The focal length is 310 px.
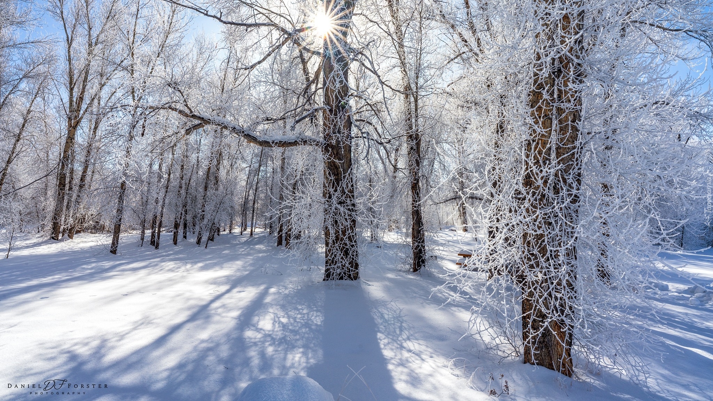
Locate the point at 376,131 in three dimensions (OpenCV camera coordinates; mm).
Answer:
(428, -1451, 6551)

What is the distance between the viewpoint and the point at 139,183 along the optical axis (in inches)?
480

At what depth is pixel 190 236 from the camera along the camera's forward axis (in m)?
20.0

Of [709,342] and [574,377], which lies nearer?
[574,377]

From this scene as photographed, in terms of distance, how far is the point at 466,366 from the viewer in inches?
115

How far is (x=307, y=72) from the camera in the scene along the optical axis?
7.29 m

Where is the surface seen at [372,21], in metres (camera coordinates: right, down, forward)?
(0.29, -3.22, 5.61)

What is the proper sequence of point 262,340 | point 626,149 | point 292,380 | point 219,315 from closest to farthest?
1. point 292,380
2. point 626,149
3. point 262,340
4. point 219,315

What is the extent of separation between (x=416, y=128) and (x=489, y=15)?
4.57 metres

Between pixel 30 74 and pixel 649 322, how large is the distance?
54.2 ft

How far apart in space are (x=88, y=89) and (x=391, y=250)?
15992 millimetres

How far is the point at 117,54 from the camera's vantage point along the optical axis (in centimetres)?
1267

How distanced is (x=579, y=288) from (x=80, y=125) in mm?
18568

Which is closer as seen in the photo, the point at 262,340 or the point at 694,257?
the point at 262,340

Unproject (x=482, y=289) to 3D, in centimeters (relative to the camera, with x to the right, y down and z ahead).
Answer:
(118, 84, 294)

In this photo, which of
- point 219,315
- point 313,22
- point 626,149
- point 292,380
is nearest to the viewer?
point 292,380

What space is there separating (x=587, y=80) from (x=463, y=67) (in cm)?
450

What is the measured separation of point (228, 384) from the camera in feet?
8.18

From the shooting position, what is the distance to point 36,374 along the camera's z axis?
2416mm

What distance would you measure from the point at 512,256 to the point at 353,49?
13.5 feet

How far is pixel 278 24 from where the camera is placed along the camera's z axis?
245 inches

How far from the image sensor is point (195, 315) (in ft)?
13.2

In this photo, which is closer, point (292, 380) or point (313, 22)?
point (292, 380)
